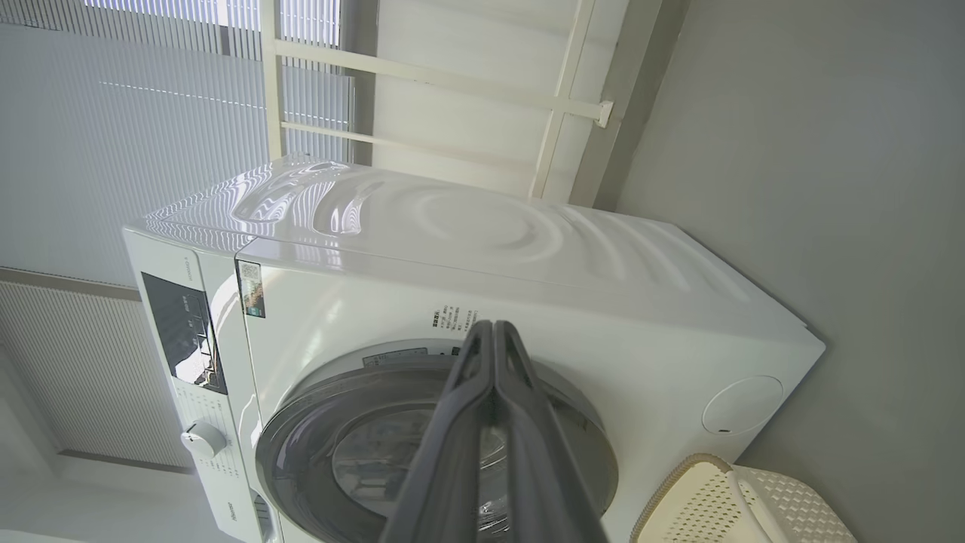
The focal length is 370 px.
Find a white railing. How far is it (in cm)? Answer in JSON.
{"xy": [558, 102], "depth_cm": 97.5}
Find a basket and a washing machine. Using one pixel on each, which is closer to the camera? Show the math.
Basket: at (695, 513), depth ≈ 49.7 cm
Washing machine: at (323, 270), depth ≈ 35.5 cm
Compare the depths: 35.5 < 49.7
Closer to the camera: washing machine
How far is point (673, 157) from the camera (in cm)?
80.5
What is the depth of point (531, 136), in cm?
105.5
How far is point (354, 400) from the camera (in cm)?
38.5
